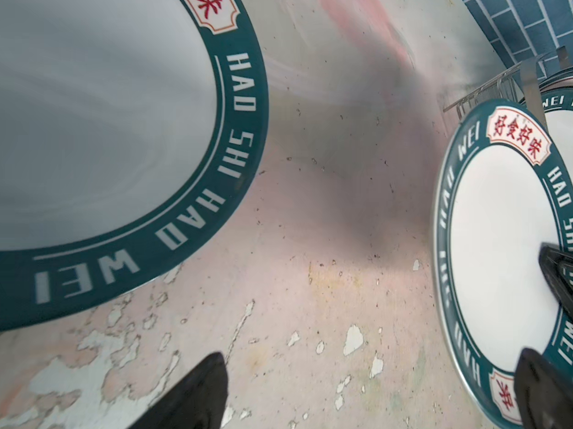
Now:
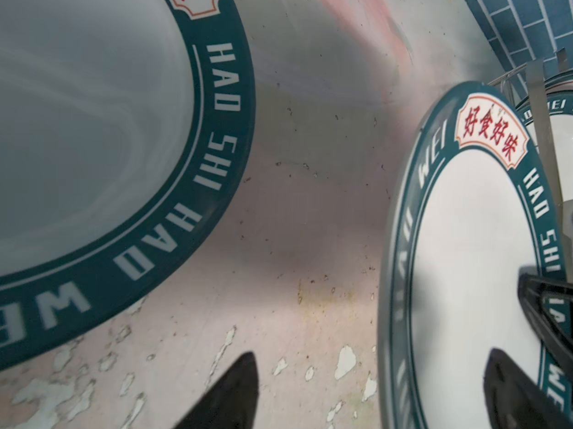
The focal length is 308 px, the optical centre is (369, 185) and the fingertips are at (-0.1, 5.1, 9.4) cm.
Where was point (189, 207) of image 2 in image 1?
[214, 192]
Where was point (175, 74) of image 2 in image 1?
[199, 81]
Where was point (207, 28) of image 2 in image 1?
[226, 41]
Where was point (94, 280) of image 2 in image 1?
[141, 248]
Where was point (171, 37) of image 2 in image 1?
[196, 49]
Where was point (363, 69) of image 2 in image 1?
[365, 73]
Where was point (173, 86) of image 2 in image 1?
[197, 90]
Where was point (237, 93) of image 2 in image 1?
[253, 95]
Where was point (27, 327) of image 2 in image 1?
[93, 282]
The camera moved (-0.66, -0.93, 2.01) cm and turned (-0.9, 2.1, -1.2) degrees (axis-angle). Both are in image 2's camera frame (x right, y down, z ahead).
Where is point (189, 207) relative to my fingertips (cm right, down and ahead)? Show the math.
Same point in image 1: (214, 192)
Lens distortion: small
With the camera's turn undone = (214, 192) rotated by (0.9, -2.1, 1.2) degrees = (200, 184)
Parallax in y = 184 - 207 = -23 px
Pixels from centre = 184 - 185 = -1 px
Depth = (focal length · move down - pixels from centre · move ahead) / parallax = (308 · (-0.93) - (-1) · 2.01) / (-23) = (-286.44 - (-2.01)) / (-23) = -284.43 / (-23) = 12.4 cm
Right of the camera = (x - centre x) · depth / focal length = (189 - 369) · 12.4 / 308 = -7.2 cm
Down from the camera = (y - centre y) · depth / focal length = (207 - 185) · 12.4 / 308 = 0.9 cm
Offset = (right, down, depth) - fingertips = (-7.2, 0.9, 12.4) - (-0.1, 5.1, 9.4) = (-7.1, -4.2, 3.0) cm
Between the fingers? no
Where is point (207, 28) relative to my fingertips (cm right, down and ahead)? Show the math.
Same point in image 1: (226, 41)
Lens distortion: small
With the camera's turn undone = (226, 41) rotated by (0.9, -2.1, 1.2) degrees = (214, 29)
Parallax in x = 214 - 207 = 7 px, too small to triangulate
Depth ≈ 14.1 cm
Right of the camera ≈ -7.4 cm
Down from the camera ≈ -6.7 cm
Offset = (right, down, depth) - fingertips = (-7.4, -6.7, 14.1) - (-0.1, 5.1, 9.4) = (-7.3, -11.8, 4.7) cm
Between the fingers? no
